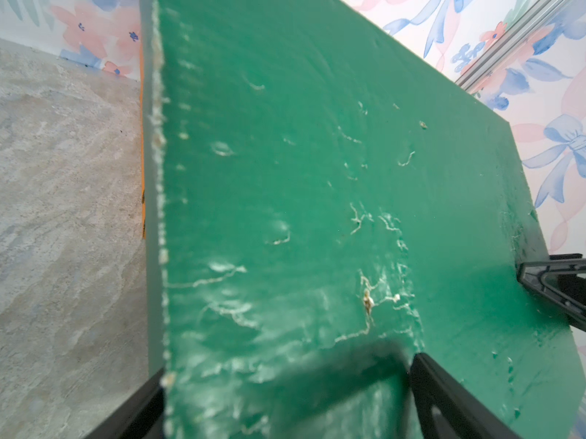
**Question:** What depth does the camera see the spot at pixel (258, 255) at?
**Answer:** 0.069 metres

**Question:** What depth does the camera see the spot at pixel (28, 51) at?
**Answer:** 0.373 metres

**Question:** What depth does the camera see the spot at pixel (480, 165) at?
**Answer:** 0.188 metres

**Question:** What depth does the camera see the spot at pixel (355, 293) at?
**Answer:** 0.084 metres

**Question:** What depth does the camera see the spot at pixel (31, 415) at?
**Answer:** 0.216 metres

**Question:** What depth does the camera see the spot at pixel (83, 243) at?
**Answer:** 0.293 metres

